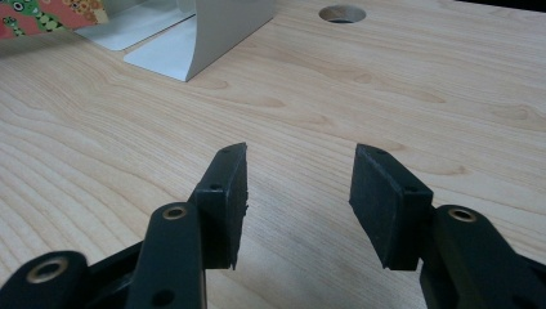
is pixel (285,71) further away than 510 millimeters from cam Nope.
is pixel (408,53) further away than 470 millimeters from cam Nope.
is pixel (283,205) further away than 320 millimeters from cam Nope.
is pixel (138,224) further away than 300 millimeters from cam Nope.
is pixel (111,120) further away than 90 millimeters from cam Yep.
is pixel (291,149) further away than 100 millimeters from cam Yep.
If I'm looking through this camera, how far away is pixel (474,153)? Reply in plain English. It's 162 millimeters away.
